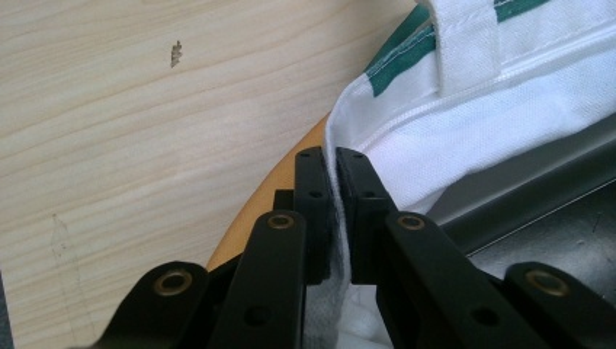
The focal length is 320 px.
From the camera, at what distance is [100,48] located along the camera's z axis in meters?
0.175

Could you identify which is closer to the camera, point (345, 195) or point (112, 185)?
point (345, 195)

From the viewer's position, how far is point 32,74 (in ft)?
0.565

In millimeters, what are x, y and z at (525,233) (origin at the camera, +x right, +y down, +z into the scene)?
(101, 27, 146)

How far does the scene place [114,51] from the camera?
17.5 cm

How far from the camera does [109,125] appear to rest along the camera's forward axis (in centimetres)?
16.6

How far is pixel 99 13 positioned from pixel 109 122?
68mm

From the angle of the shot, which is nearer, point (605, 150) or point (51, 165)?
point (605, 150)

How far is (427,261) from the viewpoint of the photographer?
0.204 ft

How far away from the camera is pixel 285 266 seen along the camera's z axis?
0.199ft

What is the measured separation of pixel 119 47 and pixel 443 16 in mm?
167

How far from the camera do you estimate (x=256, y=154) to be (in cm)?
16.3

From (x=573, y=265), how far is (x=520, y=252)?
0.98 inches

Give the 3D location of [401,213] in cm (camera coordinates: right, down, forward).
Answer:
(2.4, 1.0, 7.9)

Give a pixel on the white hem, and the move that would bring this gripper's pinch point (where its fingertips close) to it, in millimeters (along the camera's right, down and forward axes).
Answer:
[509, 115], offset (68, -25, 10)

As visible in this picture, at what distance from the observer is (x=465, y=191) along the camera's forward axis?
14.0cm

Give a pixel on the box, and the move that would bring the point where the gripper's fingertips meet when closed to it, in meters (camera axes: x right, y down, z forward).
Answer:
[552, 211], offset (0.107, 0.016, 0.038)

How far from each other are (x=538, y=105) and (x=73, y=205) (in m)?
0.216

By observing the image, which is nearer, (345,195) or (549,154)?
(345,195)
